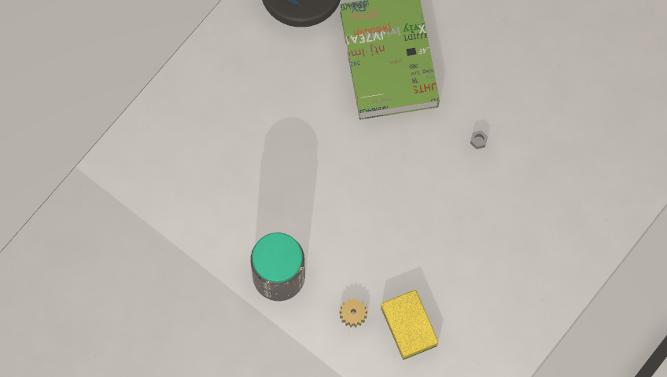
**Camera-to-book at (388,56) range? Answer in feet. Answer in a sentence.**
Its depth is about 11.2 ft.

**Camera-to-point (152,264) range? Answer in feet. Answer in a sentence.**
Its depth is about 10.9 ft.

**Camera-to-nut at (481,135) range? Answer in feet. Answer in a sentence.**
Its depth is about 11.1 ft.

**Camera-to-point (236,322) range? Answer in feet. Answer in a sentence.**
Its depth is about 10.9 ft.

